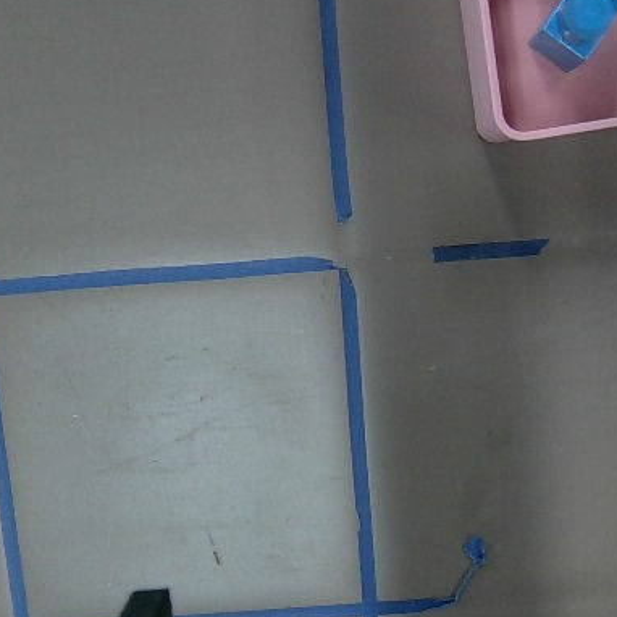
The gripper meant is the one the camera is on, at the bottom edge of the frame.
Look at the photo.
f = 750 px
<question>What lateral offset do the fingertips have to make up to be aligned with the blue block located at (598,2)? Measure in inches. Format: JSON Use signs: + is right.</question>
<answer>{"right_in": 4.7}</answer>
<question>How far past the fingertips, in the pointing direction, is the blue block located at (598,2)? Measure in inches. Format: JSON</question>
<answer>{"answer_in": 10.5}</answer>
